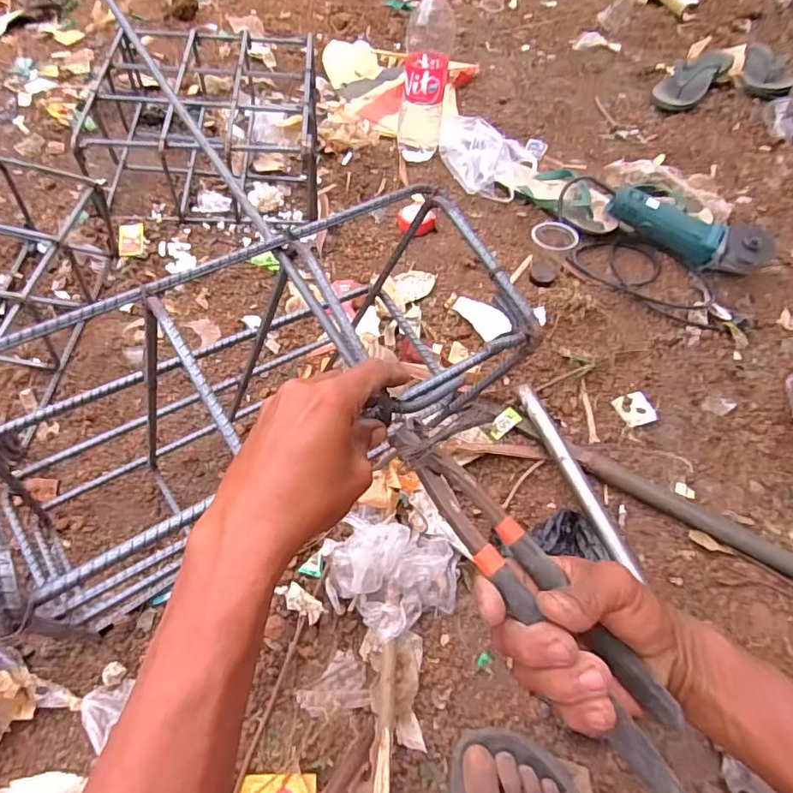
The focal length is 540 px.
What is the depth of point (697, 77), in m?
1.29
